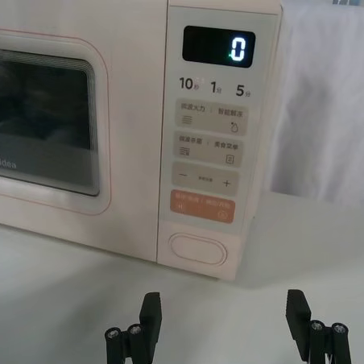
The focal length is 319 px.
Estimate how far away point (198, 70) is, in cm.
23.9
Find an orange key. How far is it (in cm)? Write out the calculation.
Position in the image: (202, 206)
Edges: (171, 199), (234, 213)
Apparent size = sqrt((234 - 171)**2 + (213 - 199)**2) = 65 px
Physical size ~ 5.8 cm
Depth = focal length * physical size / apparent size = 319 * 5.8 / 65 = 28.5 cm
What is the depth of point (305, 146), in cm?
60.1
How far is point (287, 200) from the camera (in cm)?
53.0
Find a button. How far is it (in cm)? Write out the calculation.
Position in the image: (197, 249)
Edges: (169, 242), (226, 255)
Apparent size = sqrt((226 - 169)**2 + (255 - 242)**2) = 58 px
Physical size ~ 5.7 cm
Depth = focal length * physical size / apparent size = 319 * 5.7 / 58 = 31.3 cm
